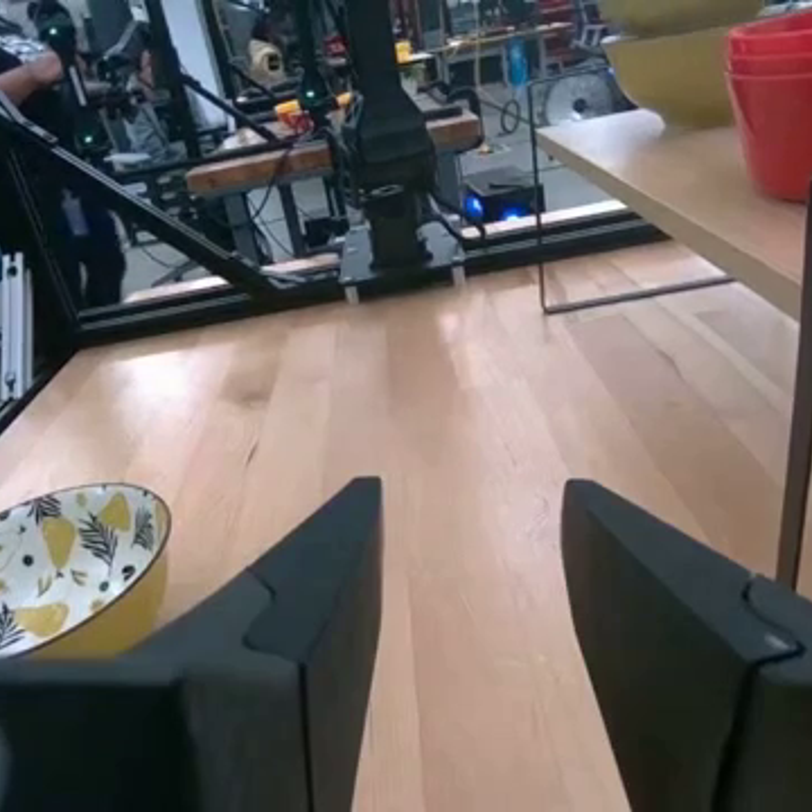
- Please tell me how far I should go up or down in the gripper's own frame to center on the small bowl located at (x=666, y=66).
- up 9.4 centimetres
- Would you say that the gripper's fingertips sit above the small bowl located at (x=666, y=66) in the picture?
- no
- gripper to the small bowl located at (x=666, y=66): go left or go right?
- right
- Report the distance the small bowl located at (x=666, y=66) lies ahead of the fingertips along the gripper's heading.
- approximately 38.0 centimetres
